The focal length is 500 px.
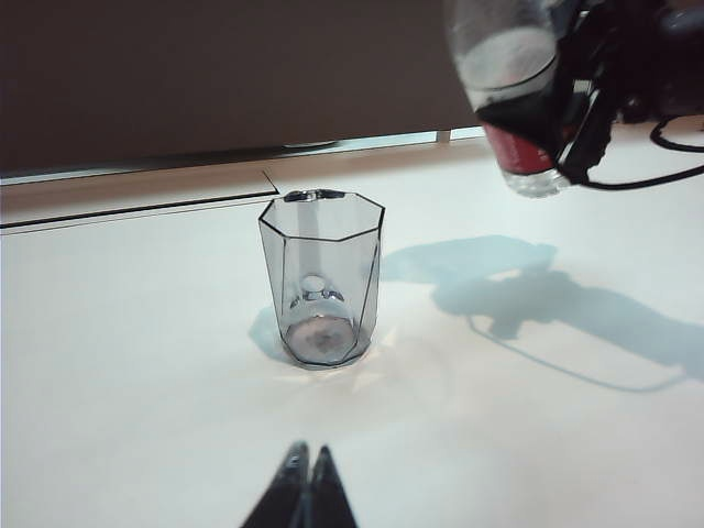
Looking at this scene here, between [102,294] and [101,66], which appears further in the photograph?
[101,66]

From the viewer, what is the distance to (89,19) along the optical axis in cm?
55.5

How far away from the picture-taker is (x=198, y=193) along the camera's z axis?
2.007 feet

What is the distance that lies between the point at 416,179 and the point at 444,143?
18.1 centimetres

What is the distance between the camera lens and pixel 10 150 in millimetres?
597

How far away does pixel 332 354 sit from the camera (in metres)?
0.337

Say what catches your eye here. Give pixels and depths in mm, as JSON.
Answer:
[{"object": "mug", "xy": [320, 279], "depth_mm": 303}]

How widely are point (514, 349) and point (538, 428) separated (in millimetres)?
73

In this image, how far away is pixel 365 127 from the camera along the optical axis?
2.459ft

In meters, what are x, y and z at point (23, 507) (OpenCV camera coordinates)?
(-0.169, 0.121, 0.248)

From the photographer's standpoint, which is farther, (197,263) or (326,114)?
(326,114)

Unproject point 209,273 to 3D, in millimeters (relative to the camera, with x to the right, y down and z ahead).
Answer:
(-136, 7, 448)

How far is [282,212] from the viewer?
338mm

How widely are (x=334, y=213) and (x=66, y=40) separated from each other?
0.428m

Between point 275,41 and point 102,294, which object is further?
point 275,41

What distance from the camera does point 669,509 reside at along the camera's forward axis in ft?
0.836

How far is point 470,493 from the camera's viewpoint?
262 millimetres

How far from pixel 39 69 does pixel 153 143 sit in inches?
5.62
